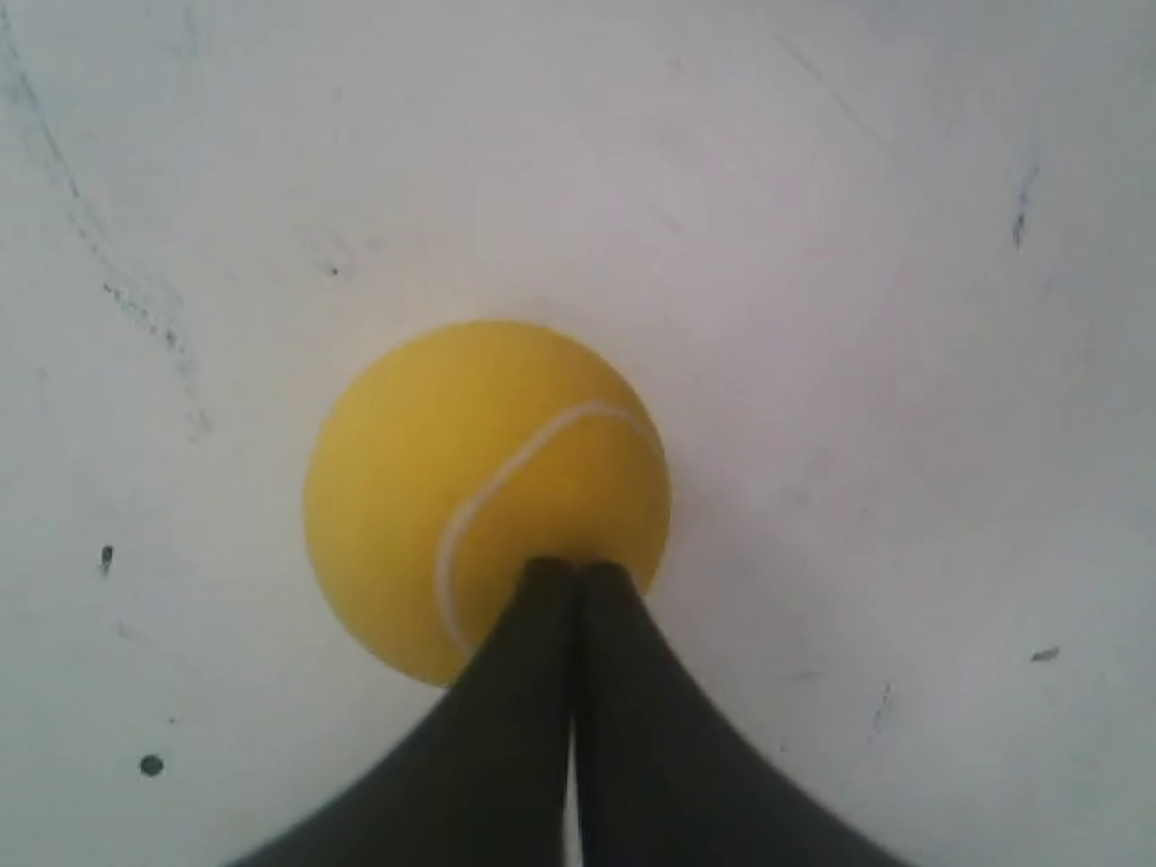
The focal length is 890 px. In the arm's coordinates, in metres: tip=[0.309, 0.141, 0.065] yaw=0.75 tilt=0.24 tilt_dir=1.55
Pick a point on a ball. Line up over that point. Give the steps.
Ball: pixel (484, 497)
Where the gripper would land: (519, 505)
Gap right in the image: about -0.010 m
Gap up in the image: about 0.017 m
Image right, in the arm's axes = (cos(yaw), sin(yaw)) = (cos(0.75), sin(0.75)) = (0.732, 0.682)
Image up, in the arm's axes = (-sin(yaw), cos(yaw)) = (-0.682, 0.732)
Move = gap right * image right + gap up * image up = -0.010 * (0.732, 0.682) + 0.017 * (-0.682, 0.732) = (-0.019, 0.006) m
New position = tip + move = (0.309, 0.141) + (-0.019, 0.006) = (0.290, 0.147) m
Length of the move = sqrt((-0.019)^2 + 0.006^2) = 0.01992 m
Lined up before moving (within 0.02 m)? 0.01992 < 0.02, so yes
